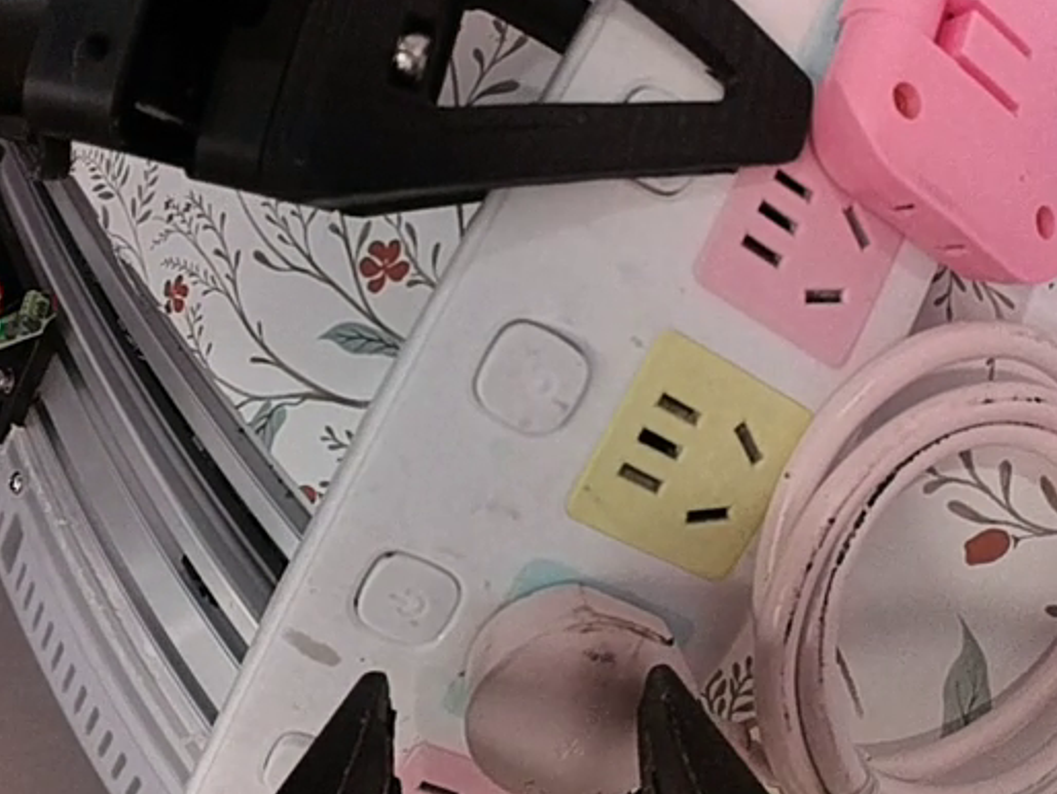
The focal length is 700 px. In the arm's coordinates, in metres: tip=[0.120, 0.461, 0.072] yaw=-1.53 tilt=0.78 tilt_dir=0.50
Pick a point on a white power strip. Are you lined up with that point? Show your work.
White power strip: pixel (445, 523)
Going straight down, the gripper lands at: (513, 702)
Offset right in the picture ≈ -0.013 m
Offset up in the picture ≈ 0.028 m
Picture right, in the arm's axes = (cos(yaw), sin(yaw)) = (cos(-1.53), sin(-1.53)) = (0.041, -0.999)
Picture up, in the arm's axes = (-sin(yaw), cos(yaw)) = (0.999, 0.041)
Move = offset right × picture right + offset up × picture up = -0.013 × (0.041, -0.999) + 0.028 × (0.999, 0.041) = (0.027, 0.014) m
Target = tip + move = (0.120, 0.461) + (0.027, 0.014) = (0.147, 0.475) m
Length of the move = √(0.027² + 0.014²) = 0.030 m
Lined up (within 0.02 m)? 0.030 ≥ 0.02, so no
